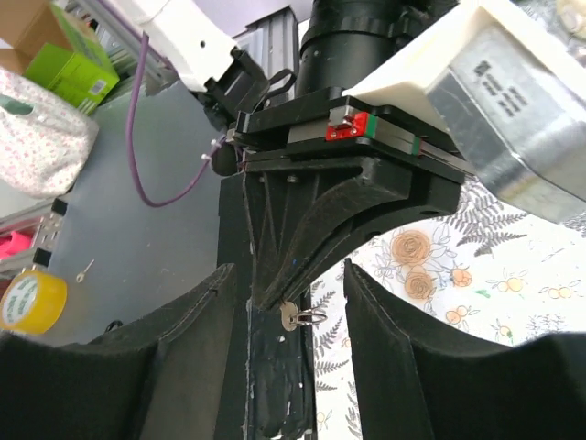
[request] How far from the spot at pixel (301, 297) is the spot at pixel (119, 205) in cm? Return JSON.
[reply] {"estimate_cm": 40.9}
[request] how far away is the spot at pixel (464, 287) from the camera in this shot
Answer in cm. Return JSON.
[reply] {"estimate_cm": 33.6}
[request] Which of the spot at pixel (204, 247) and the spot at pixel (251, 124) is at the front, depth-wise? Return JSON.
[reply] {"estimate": "spot at pixel (251, 124)"}
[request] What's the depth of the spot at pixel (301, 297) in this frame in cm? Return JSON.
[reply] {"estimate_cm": 40.4}
